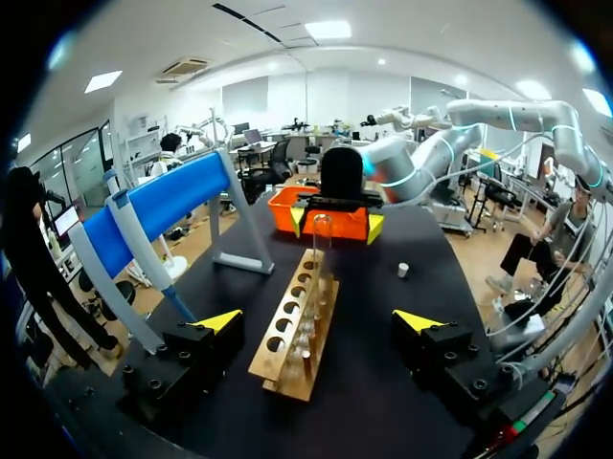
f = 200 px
Which object, pixel [207, 120] or pixel [254, 94], has more distance to the camera?
Answer:
pixel [254, 94]
Which lies at a shorter distance from the camera: pixel [207, 234] or pixel [261, 184]?
Answer:
pixel [207, 234]
Does the camera see pixel [300, 271] at a greater distance than pixel [437, 194]? Return a boolean.
Answer:
False
Could you estimate how far pixel [305, 202] is from the camera, in m? Number only.
Answer:
0.31
Taking depth into account, what's the distance between pixel [254, 94] and pixel [207, 120], in m? Number only.
Answer:
2.91
Could you work out the distance between pixel [300, 271] and pixel [261, 184], in m? Number only.
Answer:
2.23
what's the real distance pixel [207, 234] to pixel [437, 194]
(in m) Number only.
Answer:
2.63
